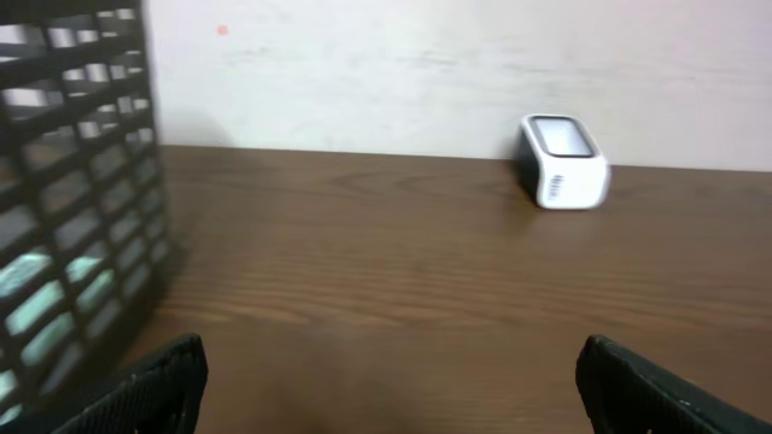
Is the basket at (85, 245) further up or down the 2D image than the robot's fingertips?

up

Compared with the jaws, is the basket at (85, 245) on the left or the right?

left

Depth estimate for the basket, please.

213mm

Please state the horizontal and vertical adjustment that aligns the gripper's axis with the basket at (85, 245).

left by 166mm; down by 35mm

